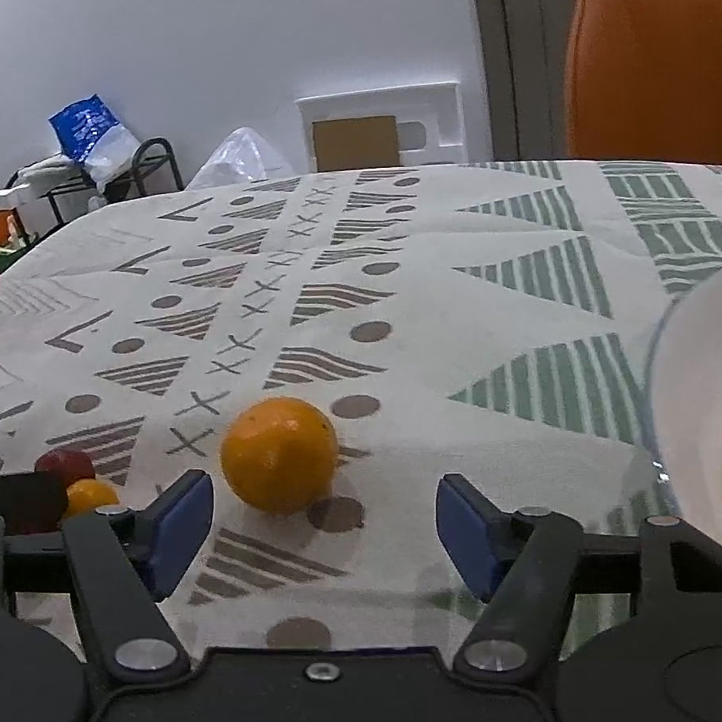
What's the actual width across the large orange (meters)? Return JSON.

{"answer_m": 0.037}

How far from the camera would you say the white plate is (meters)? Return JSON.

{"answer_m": 0.174}

